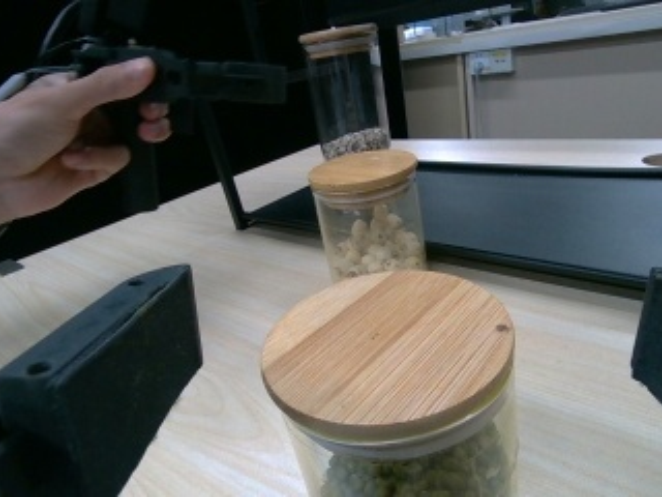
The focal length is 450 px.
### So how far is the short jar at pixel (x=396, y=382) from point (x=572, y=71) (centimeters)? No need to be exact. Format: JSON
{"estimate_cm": 215}

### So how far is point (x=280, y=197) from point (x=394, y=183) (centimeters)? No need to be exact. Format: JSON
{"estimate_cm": 38}

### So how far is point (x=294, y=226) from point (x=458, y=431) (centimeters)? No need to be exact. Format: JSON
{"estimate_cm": 40}

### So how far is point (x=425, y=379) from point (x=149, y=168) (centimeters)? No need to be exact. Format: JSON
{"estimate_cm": 30}

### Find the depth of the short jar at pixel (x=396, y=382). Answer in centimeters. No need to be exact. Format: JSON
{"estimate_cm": 12}

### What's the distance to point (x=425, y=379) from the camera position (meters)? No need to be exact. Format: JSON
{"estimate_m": 0.11}

